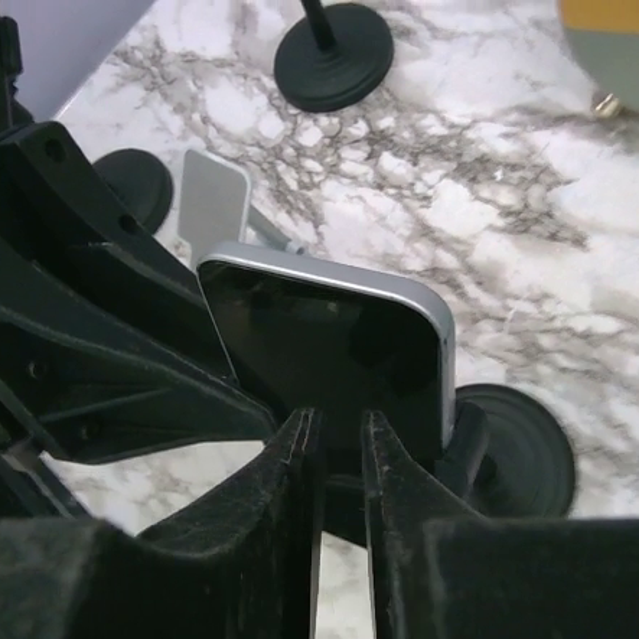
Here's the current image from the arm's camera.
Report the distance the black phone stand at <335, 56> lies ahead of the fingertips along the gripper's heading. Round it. around 17 in
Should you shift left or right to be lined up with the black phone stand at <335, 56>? left
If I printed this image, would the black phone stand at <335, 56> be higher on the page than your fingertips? yes
